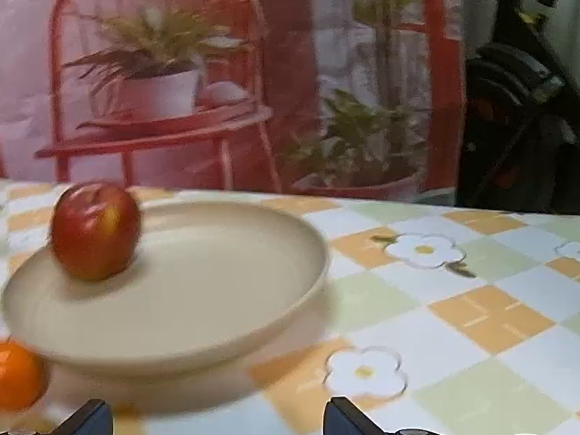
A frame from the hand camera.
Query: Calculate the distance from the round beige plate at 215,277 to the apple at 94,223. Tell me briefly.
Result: Roughly 8.2 centimeters.
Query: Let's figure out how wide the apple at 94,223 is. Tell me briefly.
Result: 5.9 centimeters, roughly.
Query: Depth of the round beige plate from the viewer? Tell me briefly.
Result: Estimated at 32.9 centimeters.
